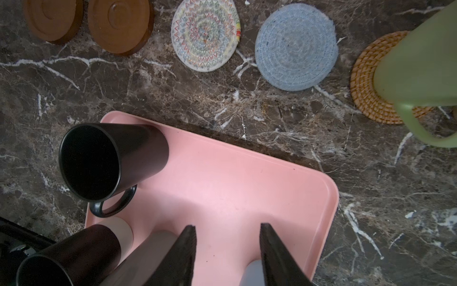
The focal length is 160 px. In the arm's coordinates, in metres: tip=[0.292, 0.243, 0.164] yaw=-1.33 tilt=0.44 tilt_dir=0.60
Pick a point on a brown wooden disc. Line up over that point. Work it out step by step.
Brown wooden disc: pixel (121, 20)
Spot straight below the gripper: (245, 172)
Gap right in the picture ≈ -0.198 m
Gap up in the picture ≈ 0.222 m
Picture right, in the arm's axes = (cos(yaw), sin(yaw)) = (cos(-1.33), sin(-1.33)) = (0.238, -0.971)
Picture up, in the arm's axes = (-sin(yaw), cos(yaw)) = (0.971, 0.238)
Move = gap right · picture right + gap up · picture up = -0.198 · (0.238, -0.971) + 0.222 · (0.971, 0.238) = (0.168, 0.245) m
New position = tip + move = (0.292, 0.243) + (0.168, 0.245) = (0.460, 0.488) m
Distance to move = √(0.168² + 0.245²) = 0.297 m
Lined up before the move (within 0.02 m)? 0.297 ≥ 0.02, so no
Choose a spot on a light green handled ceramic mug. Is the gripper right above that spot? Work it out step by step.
Light green handled ceramic mug: pixel (414, 79)
Spot straight below the gripper: (245, 172)
Gap right in the picture ≈ 0.157 m
Gap up in the picture ≈ 0.103 m
Picture right, in the arm's axes = (cos(yaw), sin(yaw)) = (cos(-1.33), sin(-1.33)) = (0.238, -0.971)
Picture up, in the arm's axes = (-sin(yaw), cos(yaw)) = (0.971, 0.238)
Move = gap right · picture right + gap up · picture up = 0.157 · (0.238, -0.971) + 0.103 · (0.971, 0.238) = (0.137, -0.128) m
New position = tip + move = (0.292, 0.243) + (0.137, -0.128) = (0.429, 0.115) m
Distance to move = √(0.137² + (-0.128)²) = 0.187 m
Lined up (within 0.02 m)? 0.187 ≥ 0.02, so no
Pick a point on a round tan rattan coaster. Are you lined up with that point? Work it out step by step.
Round tan rattan coaster: pixel (372, 104)
Spot straight below the gripper: (245, 172)
Gap right in the picture ≈ 0.164 m
Gap up in the picture ≈ 0.092 m
Picture right, in the arm's axes = (cos(yaw), sin(yaw)) = (cos(-1.33), sin(-1.33)) = (0.238, -0.971)
Picture up, in the arm's axes = (-sin(yaw), cos(yaw)) = (0.971, 0.238)
Move = gap right · picture right + gap up · picture up = 0.164 · (0.238, -0.971) + 0.092 · (0.971, 0.238) = (0.128, -0.137) m
New position = tip + move = (0.292, 0.243) + (0.128, -0.137) = (0.420, 0.106) m
Distance to move = √(0.128² + (-0.137)²) = 0.187 m
Lined up (within 0.02 m)? 0.187 ≥ 0.02, so no
